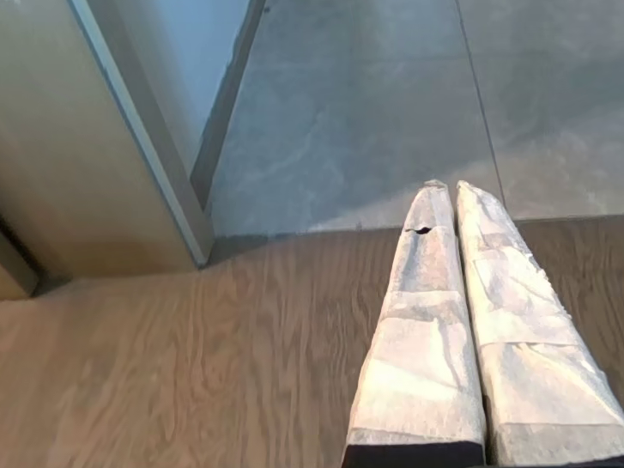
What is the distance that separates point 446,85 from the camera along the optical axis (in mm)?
1335

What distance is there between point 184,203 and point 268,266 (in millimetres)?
183

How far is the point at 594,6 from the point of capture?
1522mm

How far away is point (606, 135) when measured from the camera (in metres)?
1.123

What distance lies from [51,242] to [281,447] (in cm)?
52.1

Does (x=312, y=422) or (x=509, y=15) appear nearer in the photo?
(x=312, y=422)

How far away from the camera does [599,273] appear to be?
0.888 m

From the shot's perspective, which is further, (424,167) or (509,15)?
(509,15)

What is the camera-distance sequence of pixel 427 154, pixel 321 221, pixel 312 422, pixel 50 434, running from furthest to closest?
pixel 427 154, pixel 321 221, pixel 50 434, pixel 312 422

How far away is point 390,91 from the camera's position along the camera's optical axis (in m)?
1.342

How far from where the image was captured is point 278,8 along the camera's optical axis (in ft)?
5.664

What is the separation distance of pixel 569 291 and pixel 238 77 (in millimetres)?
968

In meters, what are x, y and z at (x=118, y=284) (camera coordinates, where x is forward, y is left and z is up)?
(1.034, 0.331, -0.089)

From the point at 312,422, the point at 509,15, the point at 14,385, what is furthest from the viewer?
the point at 509,15

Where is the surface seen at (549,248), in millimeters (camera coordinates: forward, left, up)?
(942, -426, -27)

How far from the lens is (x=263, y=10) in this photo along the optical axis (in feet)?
5.670

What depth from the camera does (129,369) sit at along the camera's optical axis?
913 millimetres

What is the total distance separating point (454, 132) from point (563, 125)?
9.72 inches

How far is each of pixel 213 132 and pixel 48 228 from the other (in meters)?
0.397

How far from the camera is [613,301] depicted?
846 millimetres

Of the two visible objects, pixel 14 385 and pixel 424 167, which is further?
pixel 424 167

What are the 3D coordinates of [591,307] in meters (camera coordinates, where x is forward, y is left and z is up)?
(0.845, -0.456, -0.122)

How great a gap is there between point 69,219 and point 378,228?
0.513 m
